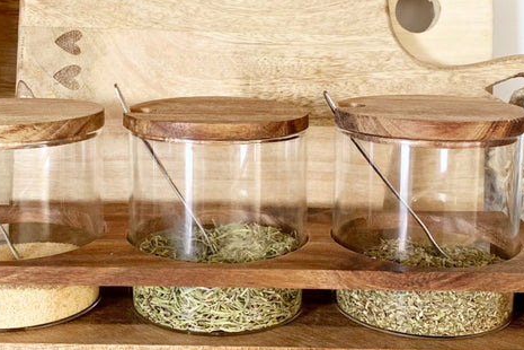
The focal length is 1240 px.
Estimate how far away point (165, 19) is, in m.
0.661
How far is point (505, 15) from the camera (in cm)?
70.3
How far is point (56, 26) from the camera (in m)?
0.663
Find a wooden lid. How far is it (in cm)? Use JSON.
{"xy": [434, 117], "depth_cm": 53.2}
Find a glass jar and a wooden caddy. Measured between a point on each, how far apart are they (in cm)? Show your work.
Glass jar: at (428, 204), depth ~ 56.3 cm
Wooden caddy: at (275, 346), depth ~ 54.8 cm
Offset across the image ~ 9.3 cm
Depth offset = 56.3 - 54.8 = 1.5 cm
Distance = sqrt(offset across the image**2 + depth offset**2) = sqrt(9.3**2 + 1.5**2) = 9.4 cm
